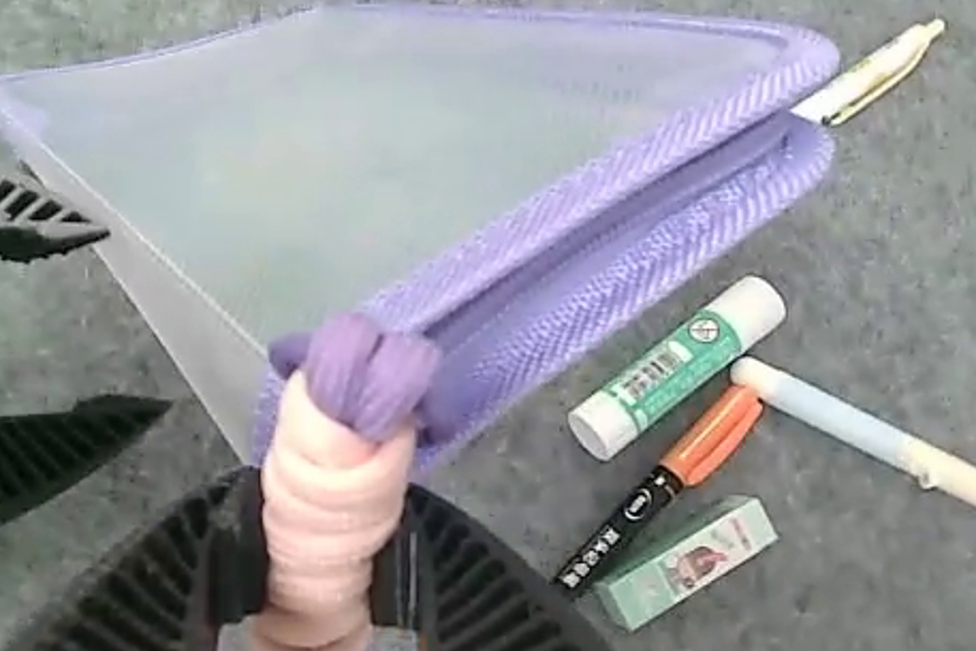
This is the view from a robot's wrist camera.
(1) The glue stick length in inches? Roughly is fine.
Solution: 3 in
